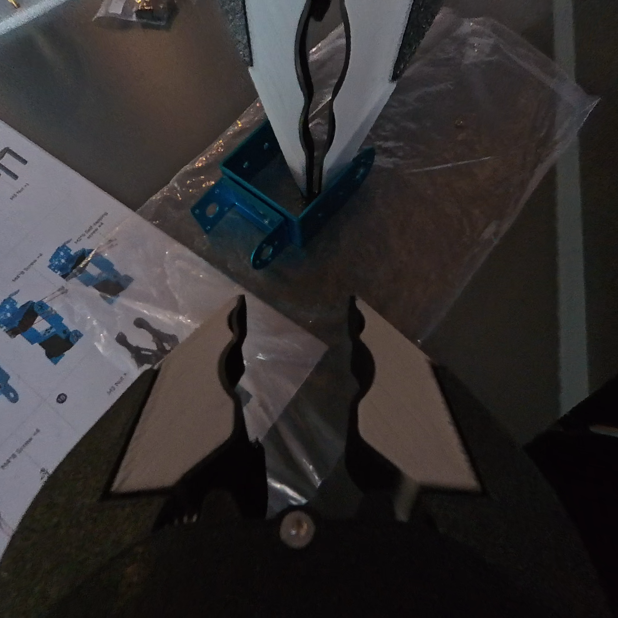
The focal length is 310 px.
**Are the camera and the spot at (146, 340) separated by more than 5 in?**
yes

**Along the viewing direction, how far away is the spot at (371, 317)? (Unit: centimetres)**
The spot at (371, 317) sits about 11.7 cm away.

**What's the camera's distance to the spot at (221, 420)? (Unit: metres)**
Maybe 0.073 m.

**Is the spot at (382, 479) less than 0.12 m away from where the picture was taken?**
yes

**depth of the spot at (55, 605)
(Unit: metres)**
I'd estimate 0.042 m.

